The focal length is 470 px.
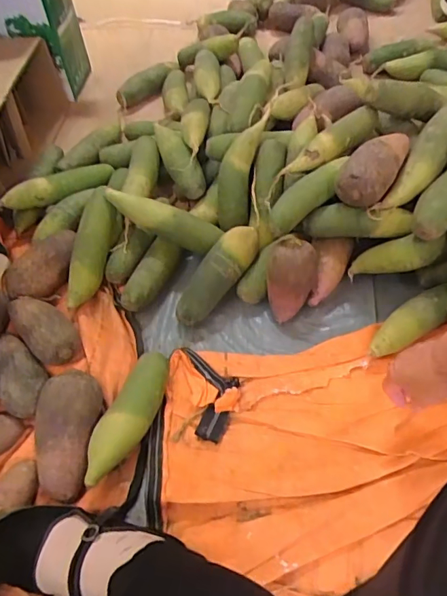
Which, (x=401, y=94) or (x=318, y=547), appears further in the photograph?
(x=401, y=94)

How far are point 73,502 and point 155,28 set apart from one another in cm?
129.9

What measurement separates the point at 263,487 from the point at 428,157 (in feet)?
1.765

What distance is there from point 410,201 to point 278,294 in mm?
254

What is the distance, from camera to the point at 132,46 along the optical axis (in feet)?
4.492

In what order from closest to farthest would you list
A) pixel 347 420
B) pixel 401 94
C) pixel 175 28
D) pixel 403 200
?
pixel 347 420 → pixel 403 200 → pixel 401 94 → pixel 175 28

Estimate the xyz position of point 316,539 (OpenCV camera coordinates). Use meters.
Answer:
(0.113, 0.294, 0.566)

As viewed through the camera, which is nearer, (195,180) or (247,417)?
(247,417)

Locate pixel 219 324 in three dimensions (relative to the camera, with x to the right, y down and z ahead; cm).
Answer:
(-0.6, 4.3, 76.4)

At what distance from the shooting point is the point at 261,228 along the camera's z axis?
0.794m

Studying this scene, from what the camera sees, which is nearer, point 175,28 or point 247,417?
point 247,417

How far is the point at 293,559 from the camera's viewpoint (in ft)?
1.825

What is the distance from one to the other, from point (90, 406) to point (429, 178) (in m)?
0.600

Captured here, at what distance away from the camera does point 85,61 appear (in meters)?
1.185

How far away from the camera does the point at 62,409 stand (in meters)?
0.613

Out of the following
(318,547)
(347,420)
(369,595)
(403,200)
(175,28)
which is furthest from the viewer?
(175,28)

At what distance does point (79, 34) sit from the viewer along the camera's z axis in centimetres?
114.2

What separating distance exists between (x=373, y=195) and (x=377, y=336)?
20.9cm

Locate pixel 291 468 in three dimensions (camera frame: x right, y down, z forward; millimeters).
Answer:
(91, 227, 621)

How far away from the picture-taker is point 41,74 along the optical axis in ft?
3.444

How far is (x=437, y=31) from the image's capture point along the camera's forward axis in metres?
1.180

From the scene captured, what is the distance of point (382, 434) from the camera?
2.083ft

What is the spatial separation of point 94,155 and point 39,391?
0.530m
